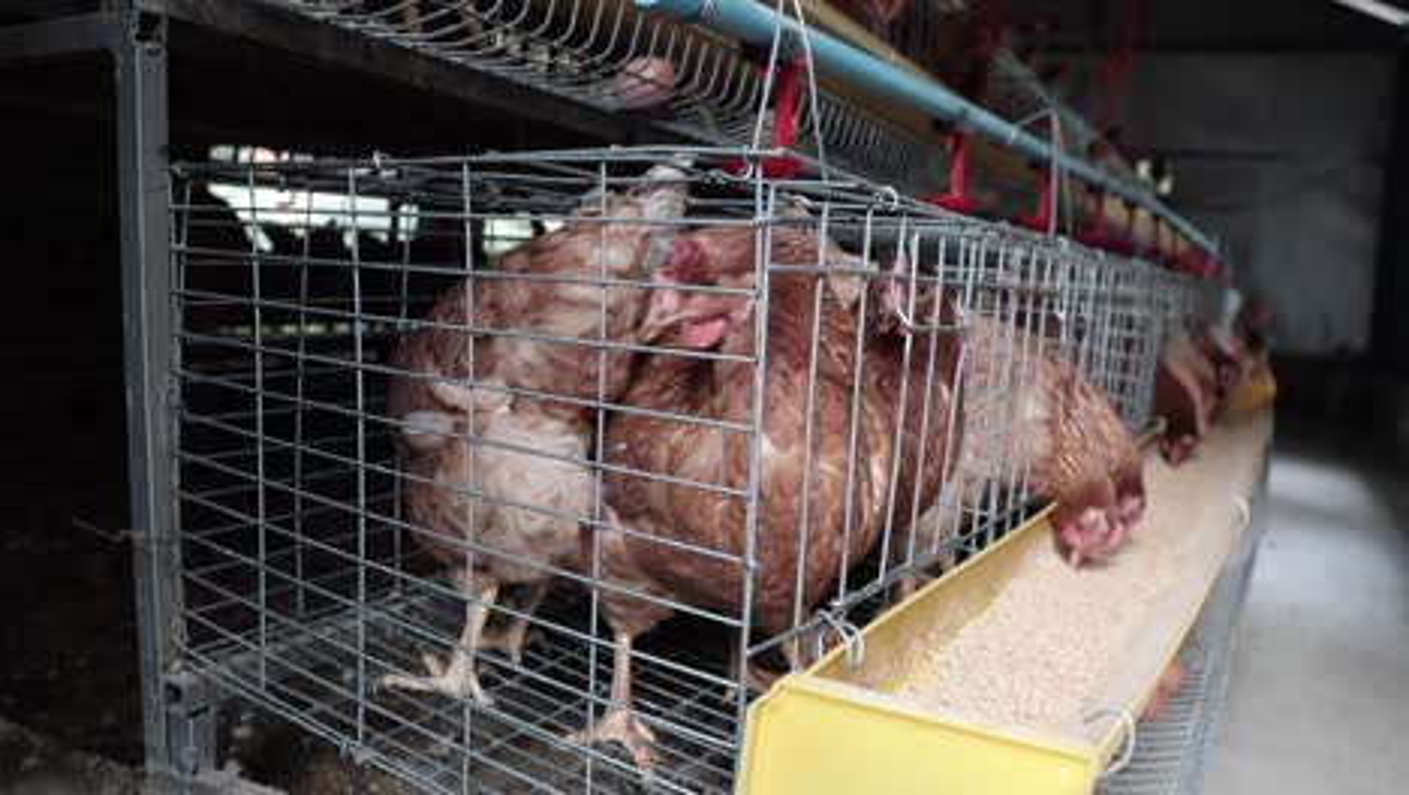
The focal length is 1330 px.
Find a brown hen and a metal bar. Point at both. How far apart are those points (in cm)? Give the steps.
Brown hen: pixel (724, 459), depth: about 92.4 cm
Metal bar: pixel (152, 371), depth: about 94.9 cm
Gap across the image: about 41.3 cm
Depth gap = 94.9 - 92.4 = 2.5 cm
Total distance = sqrt(gap across the image^2 + depth gap^2) = sqrt(41.3^2 + 2.5^2) = 41.4 cm
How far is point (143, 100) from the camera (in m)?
0.91
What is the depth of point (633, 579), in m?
1.01
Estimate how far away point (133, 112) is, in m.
0.92
